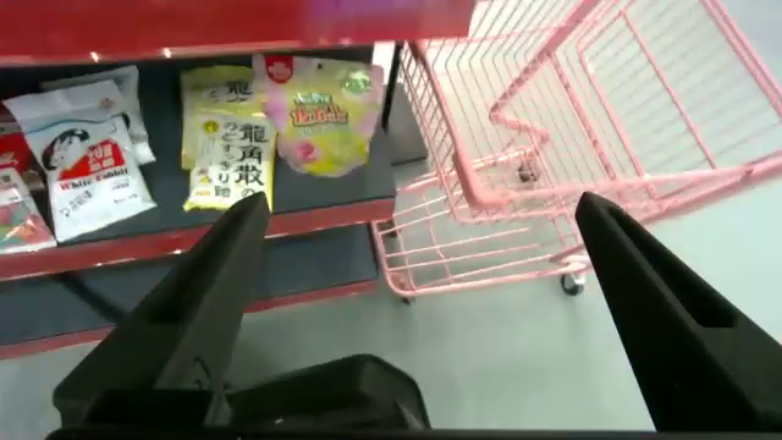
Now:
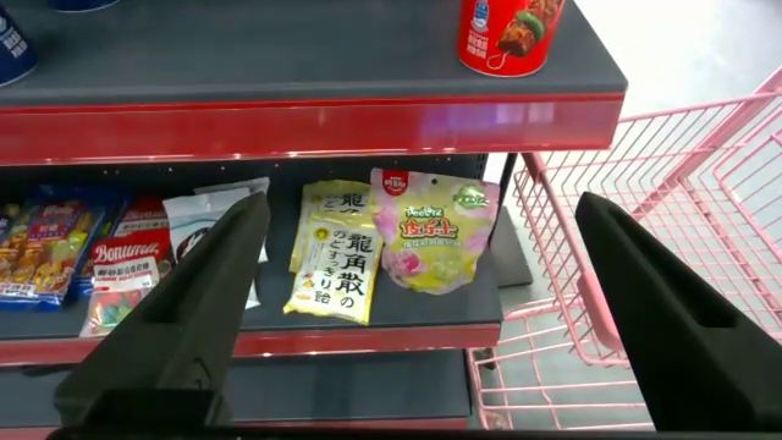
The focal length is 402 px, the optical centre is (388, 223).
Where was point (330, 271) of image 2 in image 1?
[226, 165]
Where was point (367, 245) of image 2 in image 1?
[260, 134]
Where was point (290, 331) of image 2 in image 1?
[197, 228]
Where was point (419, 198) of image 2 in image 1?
[306, 85]
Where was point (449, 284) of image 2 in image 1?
[345, 166]
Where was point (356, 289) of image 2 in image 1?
[255, 179]
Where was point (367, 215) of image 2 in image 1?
[256, 104]
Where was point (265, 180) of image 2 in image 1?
[132, 70]
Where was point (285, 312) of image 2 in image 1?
[186, 210]
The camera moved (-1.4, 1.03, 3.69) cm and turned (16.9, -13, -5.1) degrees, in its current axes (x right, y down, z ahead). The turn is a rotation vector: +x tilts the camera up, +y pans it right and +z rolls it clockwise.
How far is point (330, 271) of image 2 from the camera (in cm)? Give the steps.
In image 1: (226, 165)
Lens distortion: small
Without the rotation = (226, 165) rotated by (-16.9, 13, 5.1) degrees = (326, 275)
Parallax in x = 326 - 330 = -4 px, too small to triangulate
Depth ≈ 63.1 cm
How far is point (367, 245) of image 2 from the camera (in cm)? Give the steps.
In image 1: (260, 134)
Lens distortion: small
Without the rotation = (260, 134) rotated by (-16.9, 13, 5.1) degrees = (360, 249)
Parallax in x = 360 - 367 = -7 px, too small to triangulate
Depth ≈ 66.2 cm
